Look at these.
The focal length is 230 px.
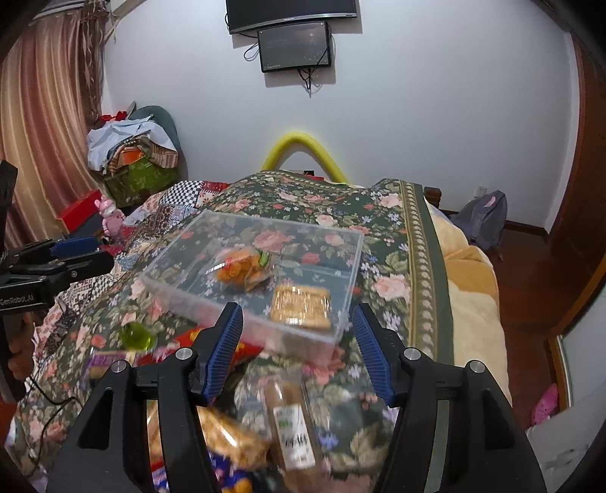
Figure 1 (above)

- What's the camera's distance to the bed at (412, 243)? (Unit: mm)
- 377 mm
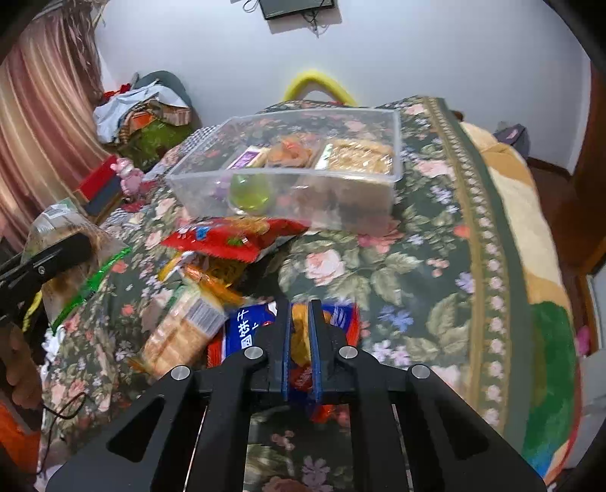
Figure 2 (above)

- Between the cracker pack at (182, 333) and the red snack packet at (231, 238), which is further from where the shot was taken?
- The red snack packet
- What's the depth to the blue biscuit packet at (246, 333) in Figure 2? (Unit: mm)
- 141 mm
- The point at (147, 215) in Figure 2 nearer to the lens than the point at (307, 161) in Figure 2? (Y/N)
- N
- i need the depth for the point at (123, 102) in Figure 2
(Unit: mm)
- 1044 mm
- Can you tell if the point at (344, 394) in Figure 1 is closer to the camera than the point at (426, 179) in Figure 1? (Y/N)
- Y
